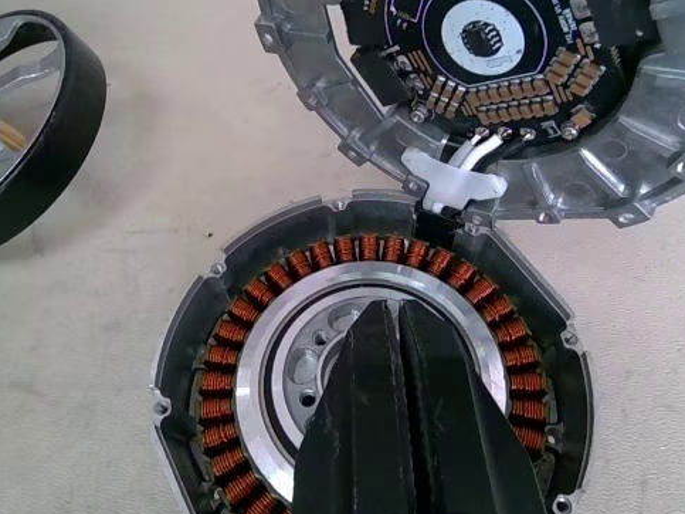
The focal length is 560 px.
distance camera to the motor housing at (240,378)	12.0 cm.
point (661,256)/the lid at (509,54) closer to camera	The lid at (509,54).
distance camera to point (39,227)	16.9 cm.
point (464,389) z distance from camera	7.2 cm.
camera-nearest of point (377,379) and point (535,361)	Point (377,379).
